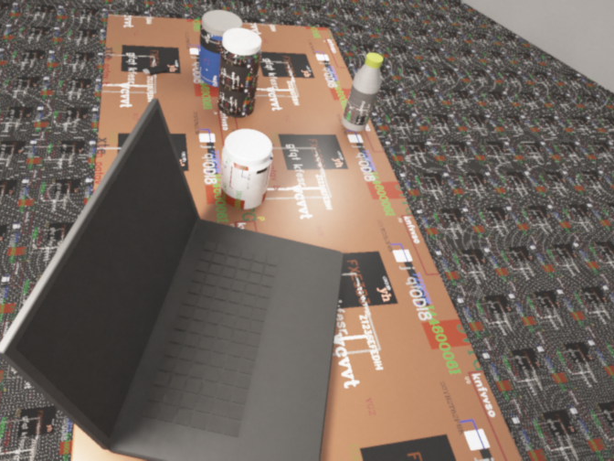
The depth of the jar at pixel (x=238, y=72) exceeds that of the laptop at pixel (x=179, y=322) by 22.9 cm.
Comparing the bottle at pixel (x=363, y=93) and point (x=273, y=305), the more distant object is the bottle at pixel (x=363, y=93).
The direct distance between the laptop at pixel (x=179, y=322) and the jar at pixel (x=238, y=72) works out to 45.9 cm.
